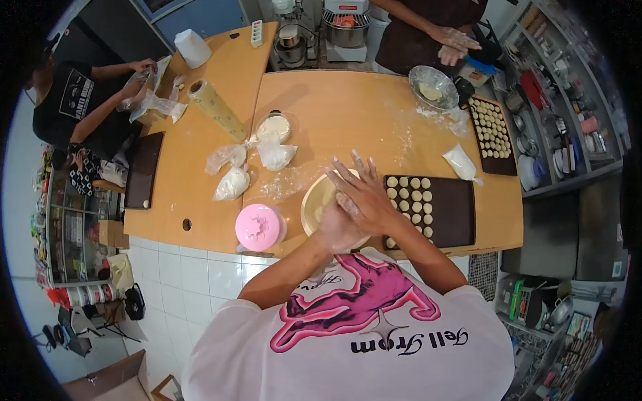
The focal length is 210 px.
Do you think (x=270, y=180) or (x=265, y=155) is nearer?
(x=265, y=155)

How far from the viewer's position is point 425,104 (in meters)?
0.681

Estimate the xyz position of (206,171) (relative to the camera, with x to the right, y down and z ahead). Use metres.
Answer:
(-0.409, -0.104, 0.654)

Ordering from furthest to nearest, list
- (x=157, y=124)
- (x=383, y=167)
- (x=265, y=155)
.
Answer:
1. (x=157, y=124)
2. (x=383, y=167)
3. (x=265, y=155)

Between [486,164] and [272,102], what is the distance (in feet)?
2.907

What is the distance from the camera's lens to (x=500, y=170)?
612 millimetres

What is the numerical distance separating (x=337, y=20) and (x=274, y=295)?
162.7cm

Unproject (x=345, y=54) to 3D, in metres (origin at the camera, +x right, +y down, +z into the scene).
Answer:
(0.197, -1.199, 1.388)

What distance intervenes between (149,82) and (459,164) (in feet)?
4.187

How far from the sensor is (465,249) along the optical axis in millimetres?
599

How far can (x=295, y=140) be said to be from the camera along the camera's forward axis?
2.264 ft

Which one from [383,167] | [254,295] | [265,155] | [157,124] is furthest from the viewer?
[157,124]

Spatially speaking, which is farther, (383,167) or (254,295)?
(383,167)

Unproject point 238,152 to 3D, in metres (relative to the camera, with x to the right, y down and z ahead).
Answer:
(-0.281, -0.164, 0.658)

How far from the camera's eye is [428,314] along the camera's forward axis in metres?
0.212

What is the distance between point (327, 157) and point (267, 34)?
78.1cm

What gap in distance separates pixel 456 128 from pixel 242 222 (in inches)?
32.46

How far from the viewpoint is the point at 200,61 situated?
75.0 cm

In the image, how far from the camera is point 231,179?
2.020 feet

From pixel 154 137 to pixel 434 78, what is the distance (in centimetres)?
128.6

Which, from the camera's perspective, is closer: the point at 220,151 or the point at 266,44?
the point at 220,151

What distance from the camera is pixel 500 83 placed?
1.169m

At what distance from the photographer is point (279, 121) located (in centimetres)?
67.0
